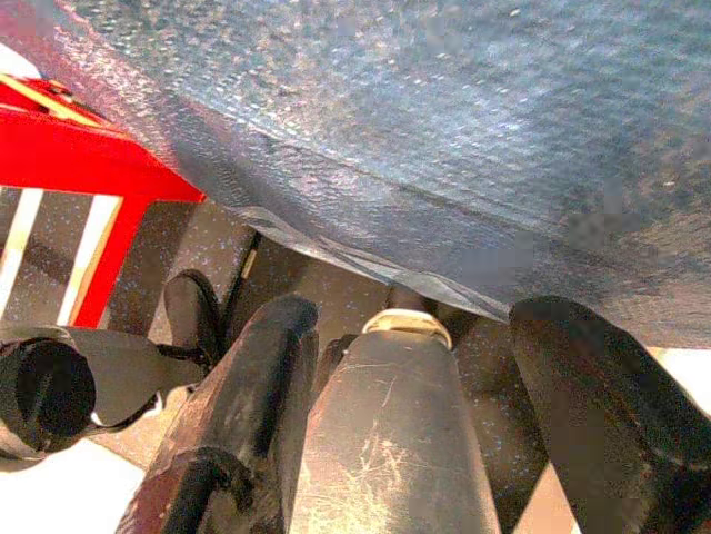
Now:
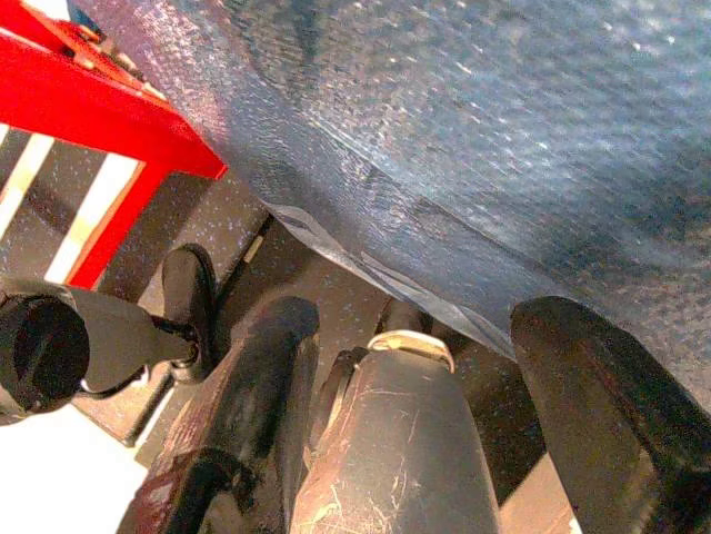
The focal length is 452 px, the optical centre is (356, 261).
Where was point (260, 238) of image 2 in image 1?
[253, 252]
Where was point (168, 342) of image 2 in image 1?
[177, 367]
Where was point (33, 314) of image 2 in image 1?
[31, 357]
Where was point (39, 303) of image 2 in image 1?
[35, 346]
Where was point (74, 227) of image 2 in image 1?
[74, 273]
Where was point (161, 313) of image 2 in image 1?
[169, 341]
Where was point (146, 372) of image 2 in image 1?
[159, 399]
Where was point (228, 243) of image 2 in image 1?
[223, 262]
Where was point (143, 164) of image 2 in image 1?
[121, 198]
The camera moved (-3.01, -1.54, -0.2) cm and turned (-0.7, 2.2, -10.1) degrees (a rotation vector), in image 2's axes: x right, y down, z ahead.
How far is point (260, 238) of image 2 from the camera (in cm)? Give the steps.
Same point in image 1: (253, 252)
Lens distortion: small
With the camera's turn undone = (253, 252) rotated by (0.7, -2.2, 10.1) degrees = (238, 227)
Shift in x = 238 − 260 = -22 px
Pixels from centre = 238 − 356 = -118 px
Depth = (focal length × move right − pixels from centre × move ahead) ÷ shift = (452 × (-3.01) − (-118) × (-0.2)) ÷ (-22) = (-1360.52 − 23.6) ÷ (-22) = -1384.12 ÷ (-22) = 62.9 cm
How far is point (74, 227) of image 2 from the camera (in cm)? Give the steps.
Same point in image 1: (74, 273)
Lens distortion: small
With the camera's turn undone = (74, 273) rotated by (0.7, -2.2, 10.1) degrees = (52, 215)
Shift in x = 52 − 74 = -22 px
Pixels from centre = 52 − 356 = -304 px
Depth = (focal length × move right − pixels from centre × move ahead) ÷ shift = (452 × (-3.01) − (-304) × (-0.2)) ÷ (-22) = (-1360.52 − 60.8) ÷ (-22) = -1421.32 ÷ (-22) = 64.6 cm
